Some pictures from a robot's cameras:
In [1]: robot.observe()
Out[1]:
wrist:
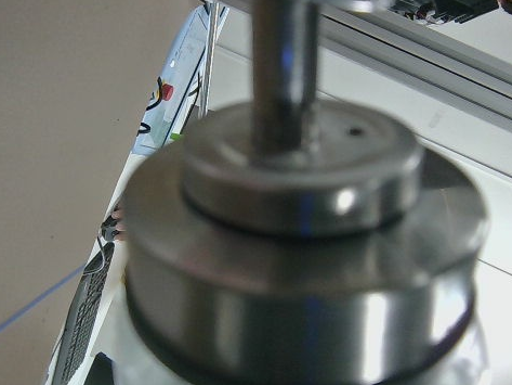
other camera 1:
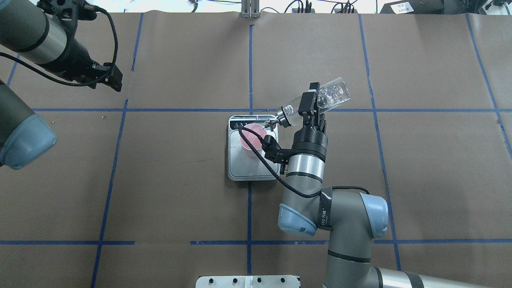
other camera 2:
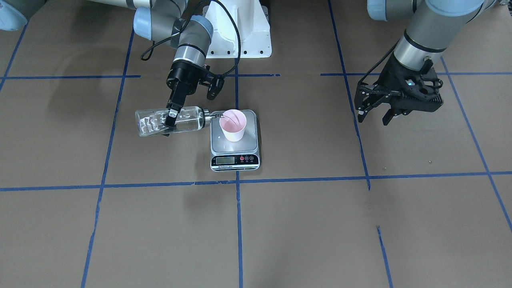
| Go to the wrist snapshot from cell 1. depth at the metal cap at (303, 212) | 15.7 cm |
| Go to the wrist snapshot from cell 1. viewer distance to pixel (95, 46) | 40.3 cm |
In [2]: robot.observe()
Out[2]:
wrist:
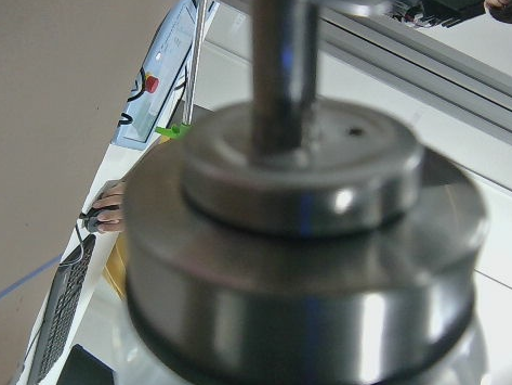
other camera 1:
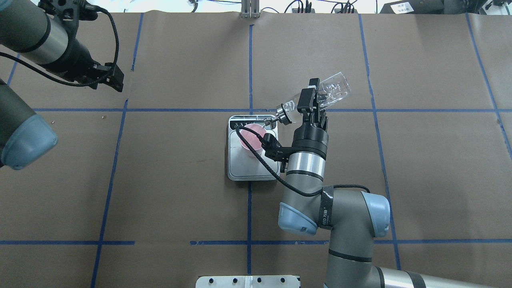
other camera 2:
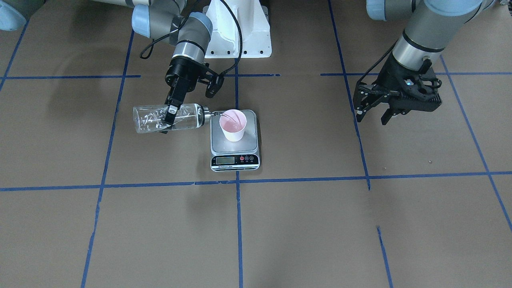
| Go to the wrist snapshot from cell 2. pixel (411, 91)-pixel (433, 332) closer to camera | Pixel (433, 332) |
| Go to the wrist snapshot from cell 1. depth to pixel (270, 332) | 14.8 cm |
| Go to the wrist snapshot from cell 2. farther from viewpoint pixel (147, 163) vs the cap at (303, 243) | Pixel (147, 163) |
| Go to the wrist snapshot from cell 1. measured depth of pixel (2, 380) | 56.0 cm |
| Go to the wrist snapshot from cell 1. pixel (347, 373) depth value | 15.8 cm |
